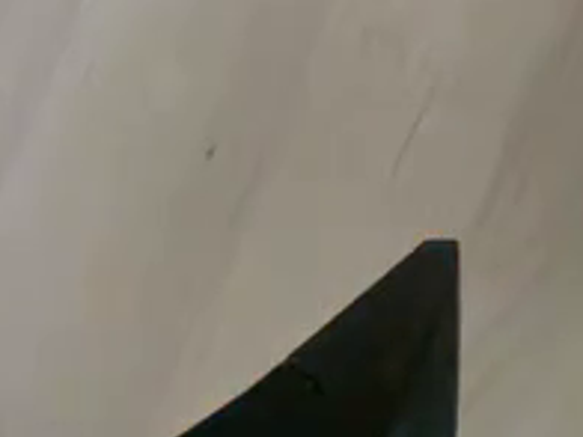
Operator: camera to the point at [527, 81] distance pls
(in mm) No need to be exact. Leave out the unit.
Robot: 206
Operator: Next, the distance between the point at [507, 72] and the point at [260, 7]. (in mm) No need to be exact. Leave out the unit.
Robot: 55
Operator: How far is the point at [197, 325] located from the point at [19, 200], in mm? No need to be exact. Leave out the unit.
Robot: 44
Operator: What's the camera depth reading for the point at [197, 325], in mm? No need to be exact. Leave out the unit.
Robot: 214
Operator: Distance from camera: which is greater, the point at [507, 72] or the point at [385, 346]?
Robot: point at [507, 72]
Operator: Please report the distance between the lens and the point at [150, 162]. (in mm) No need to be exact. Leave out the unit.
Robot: 208
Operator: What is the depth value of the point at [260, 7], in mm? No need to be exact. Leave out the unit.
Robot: 203
